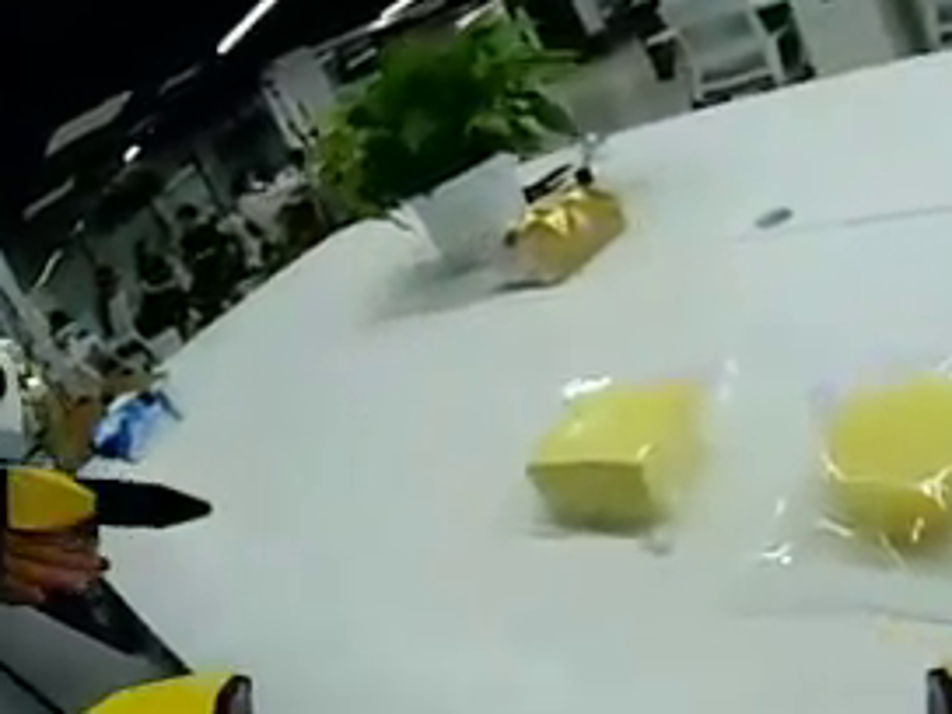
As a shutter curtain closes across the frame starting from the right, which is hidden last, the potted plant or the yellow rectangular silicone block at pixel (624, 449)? the potted plant
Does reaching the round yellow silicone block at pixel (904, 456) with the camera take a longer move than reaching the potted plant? no
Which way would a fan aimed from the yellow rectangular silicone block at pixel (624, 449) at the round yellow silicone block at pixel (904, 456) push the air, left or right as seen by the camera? right
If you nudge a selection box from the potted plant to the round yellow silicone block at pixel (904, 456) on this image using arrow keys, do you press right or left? right
